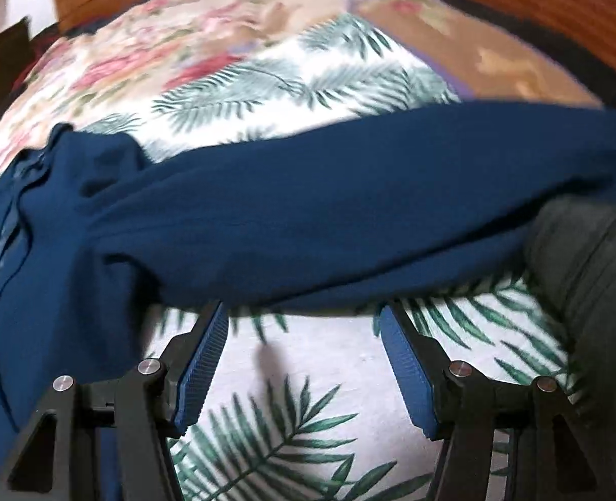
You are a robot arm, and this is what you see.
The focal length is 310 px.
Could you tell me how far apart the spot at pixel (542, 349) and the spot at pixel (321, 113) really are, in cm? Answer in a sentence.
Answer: distance from the spot at pixel (542, 349) to the spot at pixel (321, 113) is roughly 22.9 cm
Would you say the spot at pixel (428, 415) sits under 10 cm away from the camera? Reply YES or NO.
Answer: YES.
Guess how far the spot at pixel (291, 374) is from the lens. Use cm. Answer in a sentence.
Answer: Seen from the camera, the spot at pixel (291, 374) lies at a depth of 14.2 cm.
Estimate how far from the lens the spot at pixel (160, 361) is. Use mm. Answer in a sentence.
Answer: The range from the camera to the spot at pixel (160, 361) is 77 mm.
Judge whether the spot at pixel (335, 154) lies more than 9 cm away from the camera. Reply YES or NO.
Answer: YES.
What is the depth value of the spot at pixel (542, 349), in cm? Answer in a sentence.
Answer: The z-distance from the camera to the spot at pixel (542, 349) is 11.1 cm.
